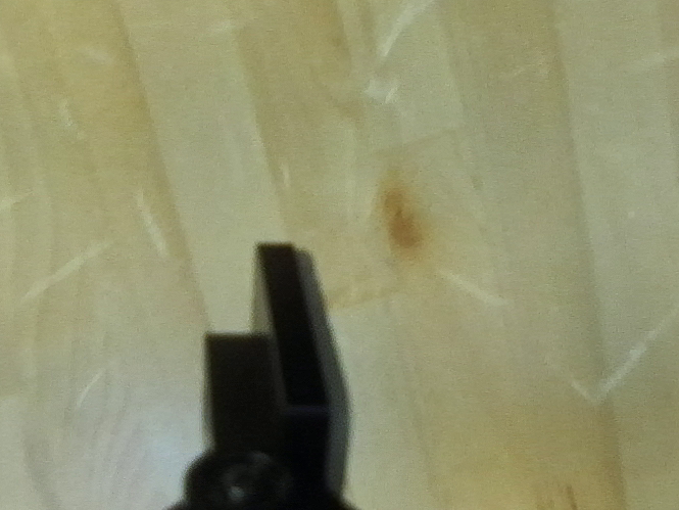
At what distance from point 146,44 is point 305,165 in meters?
0.056

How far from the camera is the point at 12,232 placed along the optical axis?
29.2 centimetres

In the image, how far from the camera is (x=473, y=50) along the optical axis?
0.303m

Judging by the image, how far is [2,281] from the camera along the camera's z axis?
0.972 feet

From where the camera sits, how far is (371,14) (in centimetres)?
29.4

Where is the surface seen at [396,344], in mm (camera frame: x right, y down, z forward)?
(16, 27, 328)

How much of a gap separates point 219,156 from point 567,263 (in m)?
0.109

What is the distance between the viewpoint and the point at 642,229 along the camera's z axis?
1.087 ft

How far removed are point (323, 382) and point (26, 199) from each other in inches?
7.77

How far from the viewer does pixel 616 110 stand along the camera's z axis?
0.317 metres

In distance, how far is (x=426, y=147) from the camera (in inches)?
12.16

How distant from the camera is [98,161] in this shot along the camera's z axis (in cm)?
29.1

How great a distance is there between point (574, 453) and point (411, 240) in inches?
3.64

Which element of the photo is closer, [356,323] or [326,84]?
[326,84]

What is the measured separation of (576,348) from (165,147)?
0.140 m

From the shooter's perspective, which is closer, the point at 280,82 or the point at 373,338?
the point at 280,82

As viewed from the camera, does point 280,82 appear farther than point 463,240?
No

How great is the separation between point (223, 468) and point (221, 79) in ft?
0.650

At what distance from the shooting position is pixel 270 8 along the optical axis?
11.32 inches

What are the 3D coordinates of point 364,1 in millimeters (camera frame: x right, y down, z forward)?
(6, -68, 292)

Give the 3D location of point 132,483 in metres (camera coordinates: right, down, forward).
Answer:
(-0.065, 0.071, 0.326)
